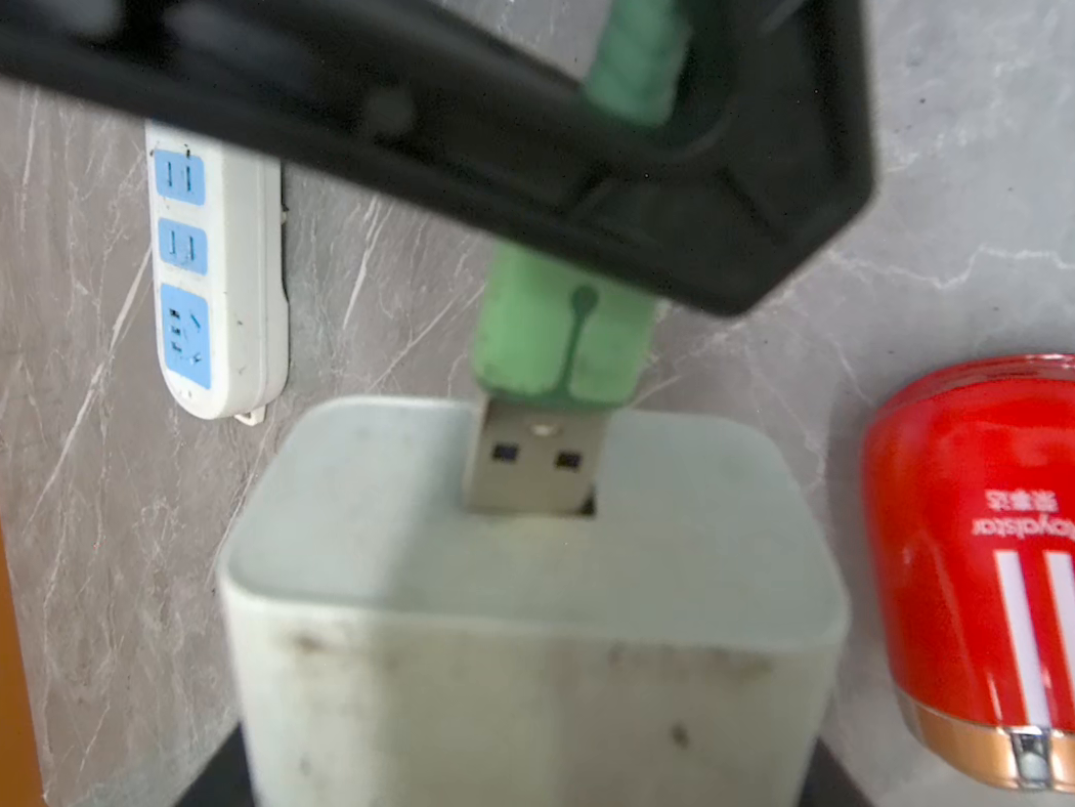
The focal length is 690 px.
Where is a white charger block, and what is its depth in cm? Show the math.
Pixel: (531, 698)
Endpoints: (234, 664), (835, 664)
Size in the image = 835 − 234 = 601 px
Physical size ≈ 4.9 cm
Depth = focal length × physical size ÷ size in the image = 690 × 4.9 ÷ 601 = 5.6 cm
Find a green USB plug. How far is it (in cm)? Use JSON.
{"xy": [565, 328], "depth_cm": 5.6}
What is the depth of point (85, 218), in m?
0.364
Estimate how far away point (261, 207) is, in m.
0.249
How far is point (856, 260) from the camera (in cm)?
15.0
